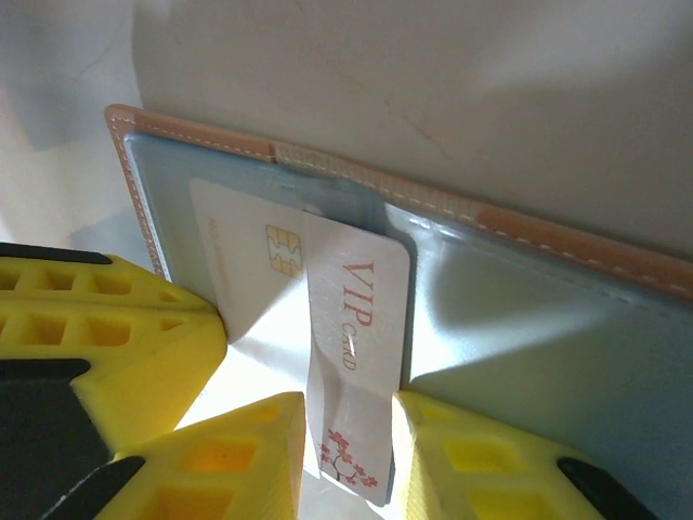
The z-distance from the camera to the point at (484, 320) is three inches.
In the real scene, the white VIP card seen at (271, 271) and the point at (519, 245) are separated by two inches, point to point.
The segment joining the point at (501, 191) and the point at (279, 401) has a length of two inches.
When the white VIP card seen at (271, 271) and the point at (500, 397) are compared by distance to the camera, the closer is the point at (500, 397).
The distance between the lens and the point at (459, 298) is three inches.
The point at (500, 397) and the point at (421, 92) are two inches apart.
